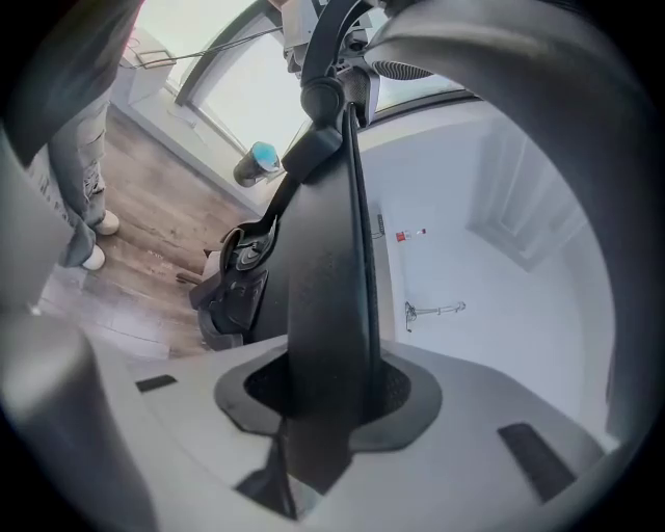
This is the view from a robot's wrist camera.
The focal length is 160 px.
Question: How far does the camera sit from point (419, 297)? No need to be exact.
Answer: 4ft

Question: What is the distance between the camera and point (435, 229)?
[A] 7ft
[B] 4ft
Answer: [B] 4ft

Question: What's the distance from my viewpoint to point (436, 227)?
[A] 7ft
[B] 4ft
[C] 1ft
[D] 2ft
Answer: [B] 4ft

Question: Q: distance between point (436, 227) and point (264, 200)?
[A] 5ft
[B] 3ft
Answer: [A] 5ft

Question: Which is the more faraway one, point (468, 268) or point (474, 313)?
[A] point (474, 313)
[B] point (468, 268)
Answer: [B] point (468, 268)

